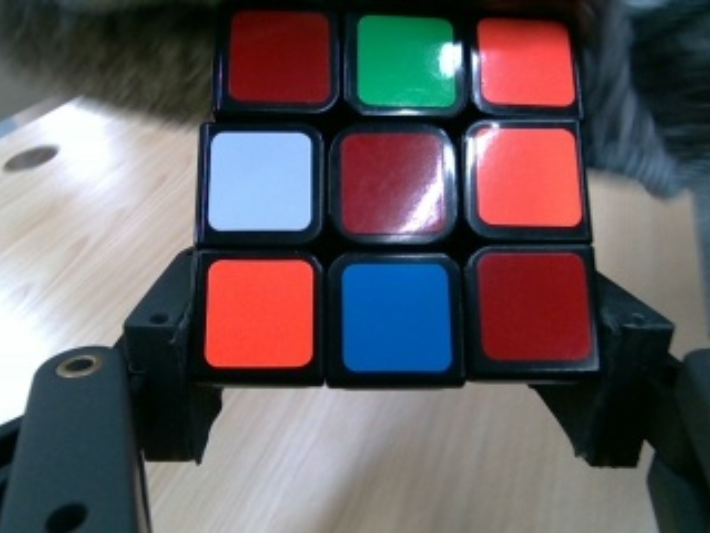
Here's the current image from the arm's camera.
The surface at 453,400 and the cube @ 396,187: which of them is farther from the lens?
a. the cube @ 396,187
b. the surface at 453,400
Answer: b
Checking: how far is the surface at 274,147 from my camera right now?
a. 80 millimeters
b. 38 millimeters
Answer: a
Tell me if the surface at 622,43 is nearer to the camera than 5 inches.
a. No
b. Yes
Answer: b
